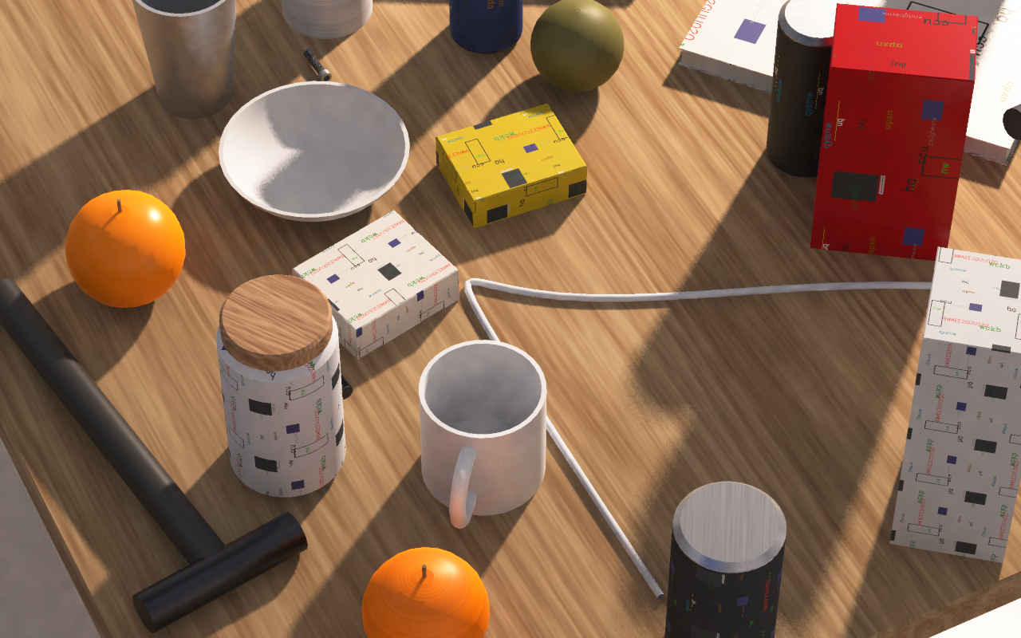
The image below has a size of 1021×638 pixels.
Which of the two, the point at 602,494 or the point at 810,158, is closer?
the point at 602,494

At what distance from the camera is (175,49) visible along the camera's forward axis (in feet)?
6.724

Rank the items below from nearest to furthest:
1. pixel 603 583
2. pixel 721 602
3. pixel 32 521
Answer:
pixel 721 602
pixel 603 583
pixel 32 521

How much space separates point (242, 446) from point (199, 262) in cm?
20.6

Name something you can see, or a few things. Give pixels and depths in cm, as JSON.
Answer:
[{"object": "box", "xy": [510, 165], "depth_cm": 204.1}]

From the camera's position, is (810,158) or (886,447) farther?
(810,158)

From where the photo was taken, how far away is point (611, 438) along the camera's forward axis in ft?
6.295

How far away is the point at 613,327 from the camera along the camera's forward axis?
1.981m

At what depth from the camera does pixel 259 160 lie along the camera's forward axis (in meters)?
2.073

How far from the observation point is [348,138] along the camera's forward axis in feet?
6.851

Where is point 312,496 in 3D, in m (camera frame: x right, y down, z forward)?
(-0.126, 0.113, 1.887)

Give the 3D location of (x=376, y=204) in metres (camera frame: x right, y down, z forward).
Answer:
(-0.093, -0.079, 2.055)

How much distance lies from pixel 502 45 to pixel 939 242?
357 millimetres

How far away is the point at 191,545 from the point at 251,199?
286 millimetres

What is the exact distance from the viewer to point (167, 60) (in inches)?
81.15

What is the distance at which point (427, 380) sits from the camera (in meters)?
1.857

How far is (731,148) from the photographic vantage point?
82.31 inches

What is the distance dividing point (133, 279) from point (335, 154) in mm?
204
